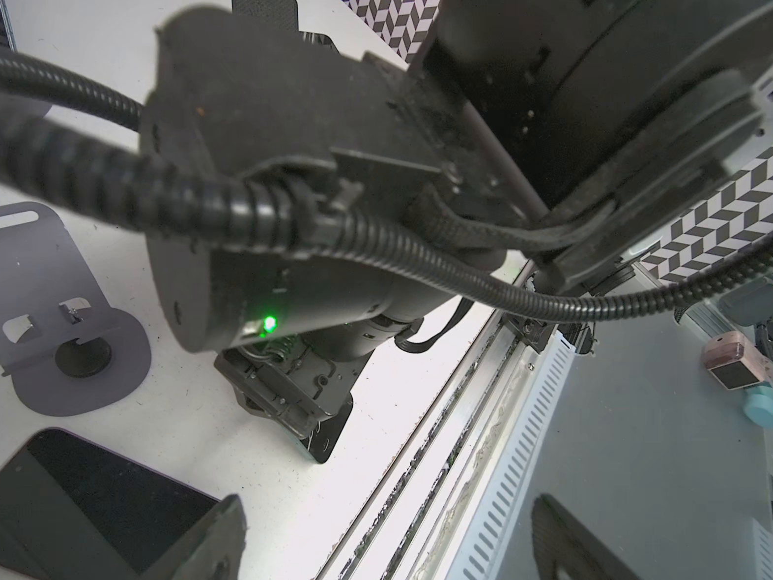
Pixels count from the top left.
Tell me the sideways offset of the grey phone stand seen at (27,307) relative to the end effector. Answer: 8.7 in to the left
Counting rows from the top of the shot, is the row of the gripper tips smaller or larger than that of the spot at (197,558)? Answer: smaller
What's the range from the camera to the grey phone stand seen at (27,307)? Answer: 8.3 in
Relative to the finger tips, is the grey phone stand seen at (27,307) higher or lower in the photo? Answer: higher
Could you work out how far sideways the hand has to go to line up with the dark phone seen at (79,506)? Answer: 8.0 in to the left
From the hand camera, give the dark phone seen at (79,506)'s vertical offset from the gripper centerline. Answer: 5.0 in down
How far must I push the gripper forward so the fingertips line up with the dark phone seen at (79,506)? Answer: 3.4 in
